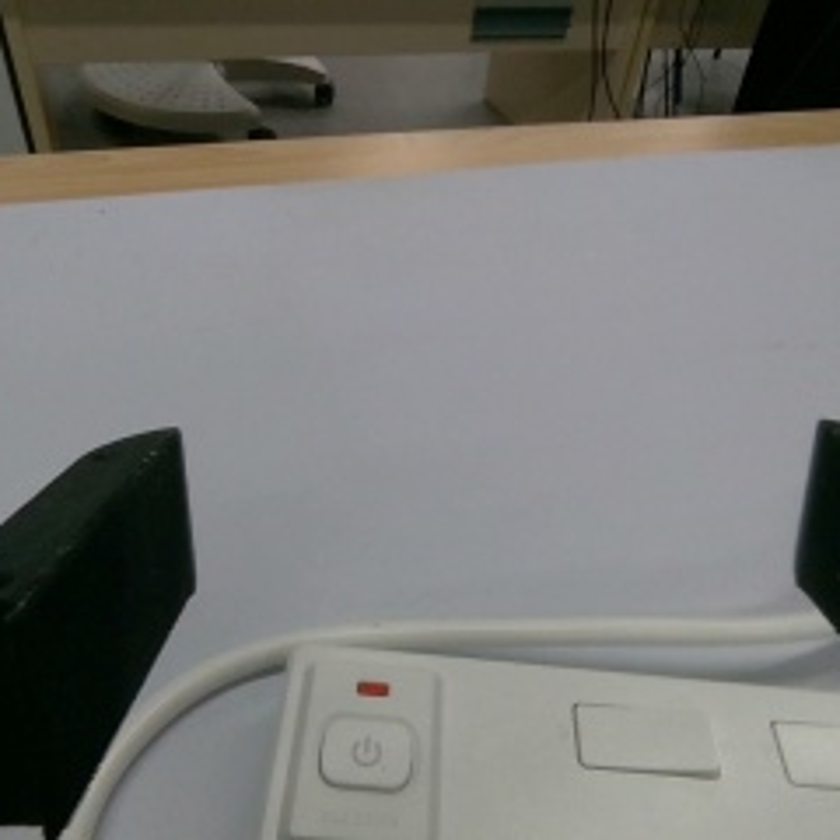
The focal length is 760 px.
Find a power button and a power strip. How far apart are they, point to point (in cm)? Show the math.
Power button: pixel (369, 743), depth ≈ 15.0 cm
Power strip: pixel (446, 747), depth ≈ 15.4 cm
Difference in the image plane ≈ 1.6 cm
Depth difference = 15.4 − 15.0 = 0.4 cm
Total distance = √(difference in the image plane² + depth difference²) = √(1.6² + 0.4²) = 1.6 cm
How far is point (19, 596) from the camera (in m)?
0.063
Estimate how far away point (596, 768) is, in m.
0.154
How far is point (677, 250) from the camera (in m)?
0.371
